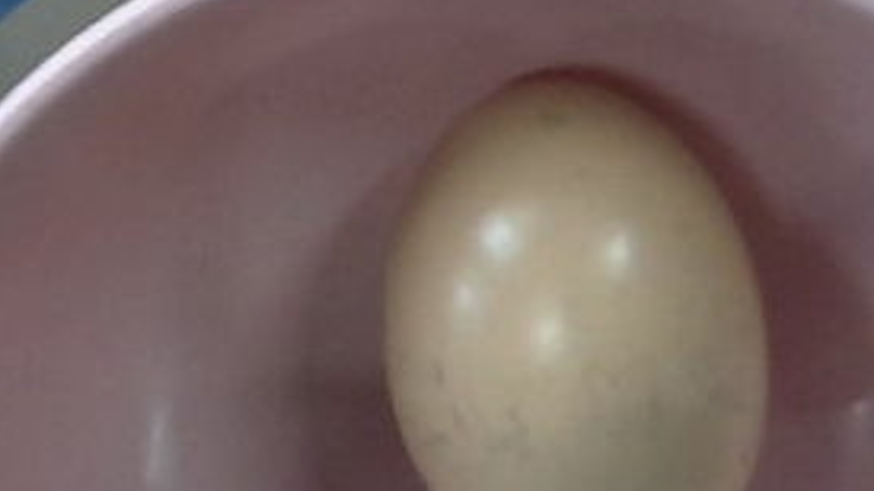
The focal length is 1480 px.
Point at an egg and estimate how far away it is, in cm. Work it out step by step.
Position in the image: (575, 304)
Edge pixels: (387, 337), (763, 337)
Size in pixels = 763 - 387 = 376 px
True size ~ 4.2 cm
Distance from the camera = focal length * true size / size in pixels = 1480 * 4.2 / 376 = 16.5 cm
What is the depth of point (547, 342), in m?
0.155
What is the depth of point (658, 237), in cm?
15.9
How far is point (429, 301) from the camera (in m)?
0.163
